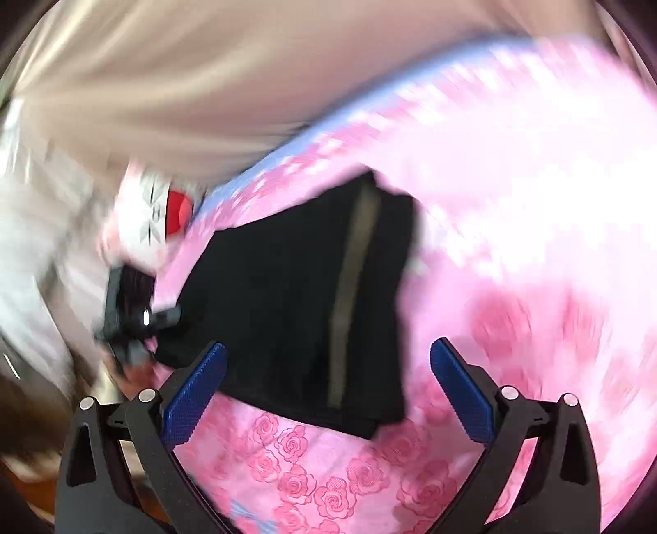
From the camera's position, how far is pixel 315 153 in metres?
0.425

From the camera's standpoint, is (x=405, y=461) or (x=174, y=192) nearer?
(x=405, y=461)

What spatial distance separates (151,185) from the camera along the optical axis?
70.2 cm

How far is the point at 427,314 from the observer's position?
0.158 metres

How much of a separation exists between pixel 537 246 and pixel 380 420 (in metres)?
0.152

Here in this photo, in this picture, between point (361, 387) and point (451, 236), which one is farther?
point (451, 236)

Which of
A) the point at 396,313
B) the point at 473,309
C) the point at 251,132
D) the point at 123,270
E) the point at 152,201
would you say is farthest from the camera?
the point at 152,201

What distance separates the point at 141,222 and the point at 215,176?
0.319 m

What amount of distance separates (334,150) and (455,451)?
41.6cm

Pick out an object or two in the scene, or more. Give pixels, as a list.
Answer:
- pants (287, 295)

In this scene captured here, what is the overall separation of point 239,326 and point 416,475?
0.206 meters

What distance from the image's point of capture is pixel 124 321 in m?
0.223

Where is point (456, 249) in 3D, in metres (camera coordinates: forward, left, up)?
(0.167, -0.093, 0.015)

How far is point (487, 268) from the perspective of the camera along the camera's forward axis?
0.473 ft

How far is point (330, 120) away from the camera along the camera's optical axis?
46.0cm

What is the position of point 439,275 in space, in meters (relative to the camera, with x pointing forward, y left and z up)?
(0.167, -0.079, -0.004)

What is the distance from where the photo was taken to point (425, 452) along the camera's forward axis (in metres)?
0.109

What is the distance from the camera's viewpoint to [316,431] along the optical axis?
0.519 feet
